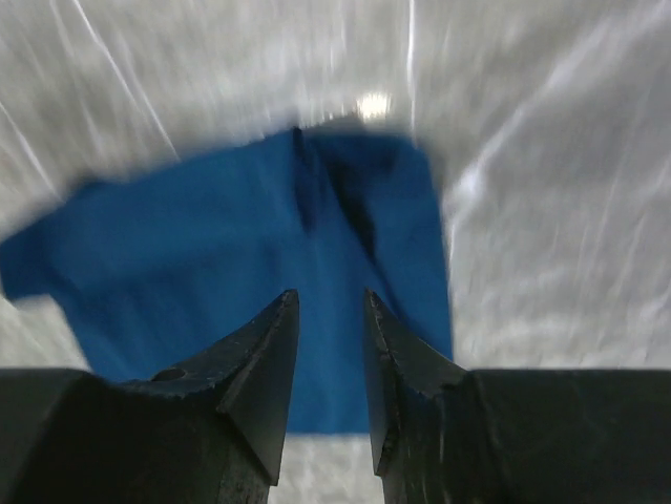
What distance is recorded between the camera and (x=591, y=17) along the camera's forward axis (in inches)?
6.24

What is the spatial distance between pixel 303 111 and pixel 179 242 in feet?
0.33

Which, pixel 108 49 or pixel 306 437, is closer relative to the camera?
pixel 108 49

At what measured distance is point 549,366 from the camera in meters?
0.22

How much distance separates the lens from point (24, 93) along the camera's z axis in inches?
10.26

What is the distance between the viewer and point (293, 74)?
0.20 m

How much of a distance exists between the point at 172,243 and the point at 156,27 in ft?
0.38

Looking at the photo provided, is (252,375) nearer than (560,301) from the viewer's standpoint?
Yes

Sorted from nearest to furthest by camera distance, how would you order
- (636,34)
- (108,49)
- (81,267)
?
(636,34)
(108,49)
(81,267)

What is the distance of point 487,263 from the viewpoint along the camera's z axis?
0.21 meters

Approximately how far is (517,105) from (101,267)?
0.25 metres

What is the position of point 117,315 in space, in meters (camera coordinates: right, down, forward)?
(-0.139, 0.041, 0.265)

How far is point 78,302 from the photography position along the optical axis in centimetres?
27.3

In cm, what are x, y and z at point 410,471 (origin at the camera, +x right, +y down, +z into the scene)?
(1.1, 3.4, 6.3)

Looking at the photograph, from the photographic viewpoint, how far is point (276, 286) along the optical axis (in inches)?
8.82

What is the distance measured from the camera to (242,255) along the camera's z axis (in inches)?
8.84

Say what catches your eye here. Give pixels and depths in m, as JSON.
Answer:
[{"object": "t-shirt", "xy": [209, 263], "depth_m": 0.233}]
